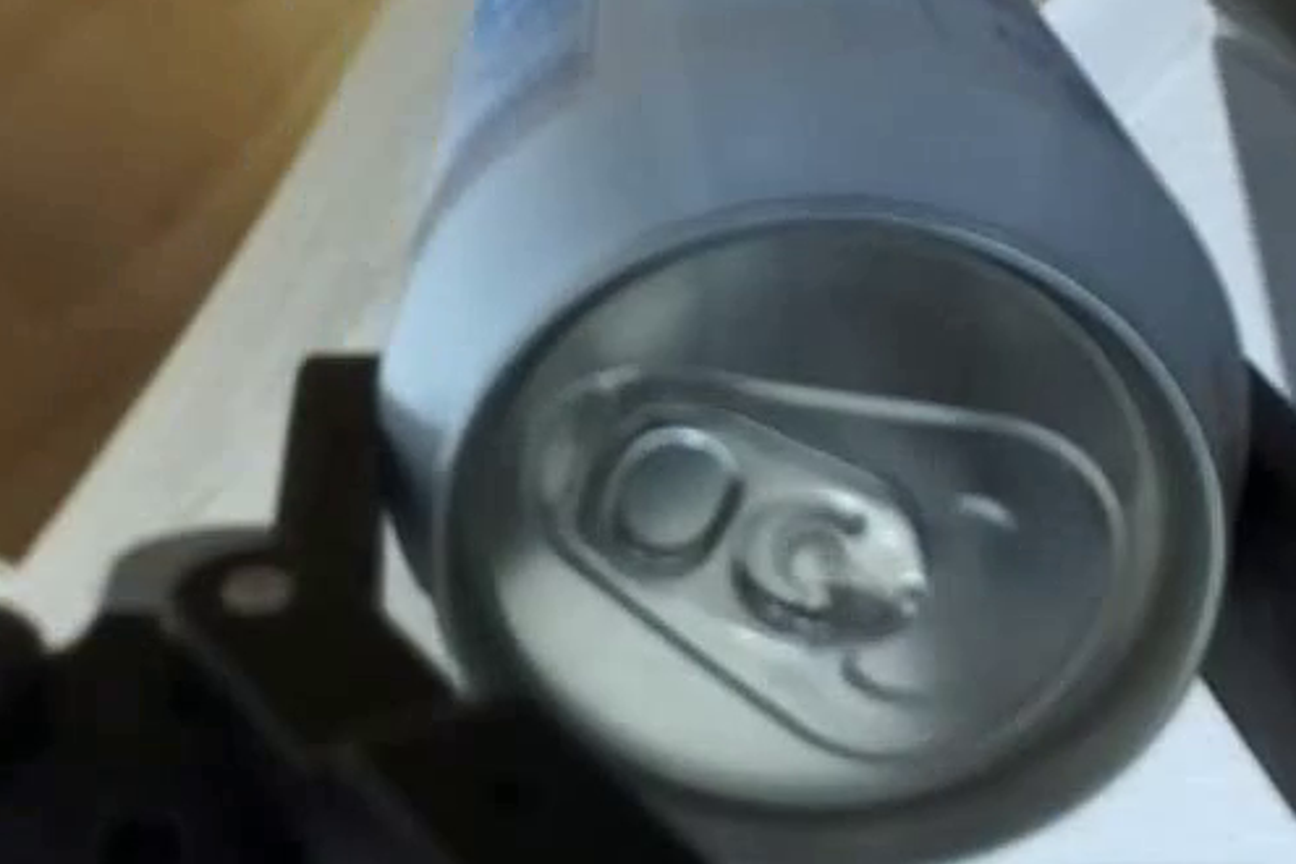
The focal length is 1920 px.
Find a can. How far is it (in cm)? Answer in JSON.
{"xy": [784, 61], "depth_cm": 14.8}
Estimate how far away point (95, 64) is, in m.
0.520
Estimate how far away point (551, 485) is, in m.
0.145
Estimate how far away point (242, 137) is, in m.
0.522
